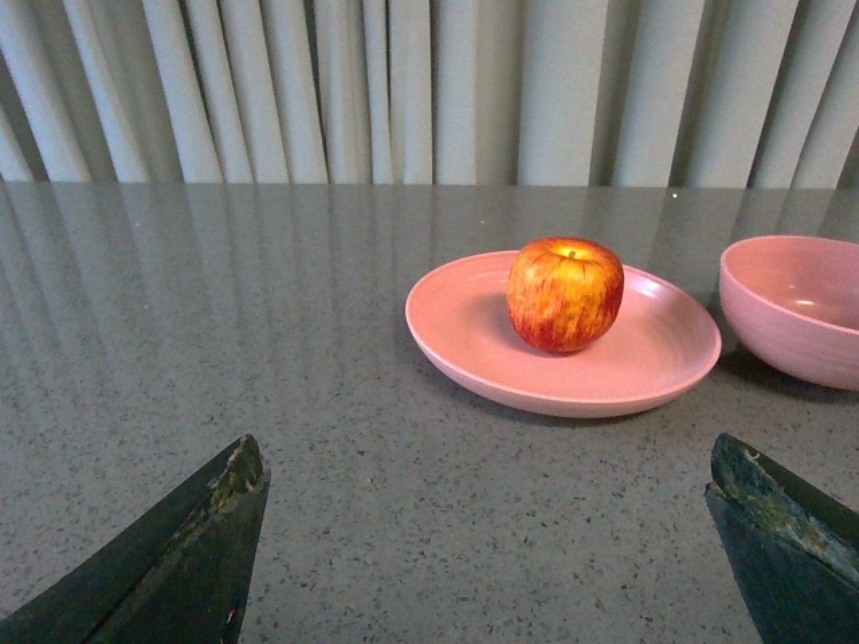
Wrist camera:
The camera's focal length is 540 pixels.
What is the projected distance from the fingertips to the bowl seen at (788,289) along the approach direction?
[A] 26.8 centimetres
[B] 99.9 centimetres
[C] 51.8 centimetres
Answer: A
my fingertips and the plate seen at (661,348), less than 40 centimetres apart?
[A] Yes
[B] No
Answer: A
In order to align with the apple, should the arm translate left or right?
[A] right
[B] left
Answer: A
How far left/right must the TCP travel to sit in line with the bowl?
[A] right 25.1 centimetres
[B] left 25.1 centimetres
Answer: A
